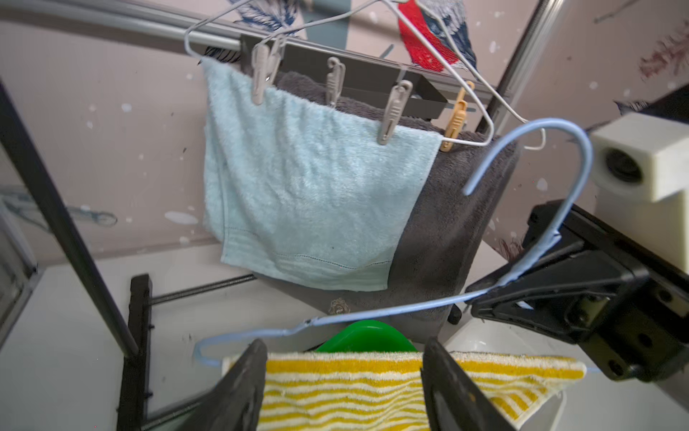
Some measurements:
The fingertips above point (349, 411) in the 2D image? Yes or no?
Yes.

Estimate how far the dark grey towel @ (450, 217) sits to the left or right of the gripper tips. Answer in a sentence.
To line the gripper up with the dark grey towel @ (450, 217), it needs to move 15cm to the right.

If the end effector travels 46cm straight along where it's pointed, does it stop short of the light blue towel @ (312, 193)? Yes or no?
No

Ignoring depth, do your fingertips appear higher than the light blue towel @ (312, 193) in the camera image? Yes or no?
No.

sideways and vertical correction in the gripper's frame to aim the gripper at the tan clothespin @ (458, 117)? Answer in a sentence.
The sideways and vertical offset from the gripper's axis to the tan clothespin @ (458, 117) is 13cm to the right and 5cm up.

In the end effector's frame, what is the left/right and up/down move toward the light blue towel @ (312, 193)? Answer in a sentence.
To center the light blue towel @ (312, 193) on the tool axis, the gripper moves 4cm to the left and 4cm down.

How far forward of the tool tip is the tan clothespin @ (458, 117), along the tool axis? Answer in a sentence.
Along where the gripper points, the separation between its tips and the tan clothespin @ (458, 117) is 23cm.

